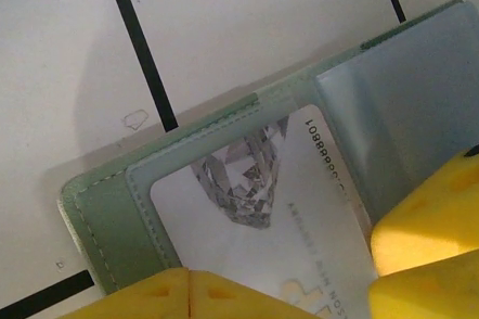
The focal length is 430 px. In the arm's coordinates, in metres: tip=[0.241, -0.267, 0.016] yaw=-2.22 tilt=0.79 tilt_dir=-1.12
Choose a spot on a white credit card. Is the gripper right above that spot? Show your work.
White credit card: pixel (268, 211)
Spot straight below the gripper: (170, 288)
Gap right in the picture ≈ 0.022 m
Gap up in the picture ≈ 0.018 m
Picture right, in the arm's axes = (cos(yaw), sin(yaw)) = (cos(-2.22), sin(-2.22)) = (-0.605, -0.797)
Picture up, in the arm's axes = (-sin(yaw), cos(yaw)) = (0.797, -0.605)
Move = gap right × picture right + gap up × picture up = 0.022 × (-0.605, -0.797) + 0.018 × (0.797, -0.605) = (0.001, -0.028) m
Goal = tip + move = (0.241, -0.267) + (0.001, -0.028) = (0.242, -0.295) m
Length of the move = √(0.001² + (-0.028)²) = 0.028 m
Lined up (within 0.02 m)? 0.028 ≥ 0.02, so no
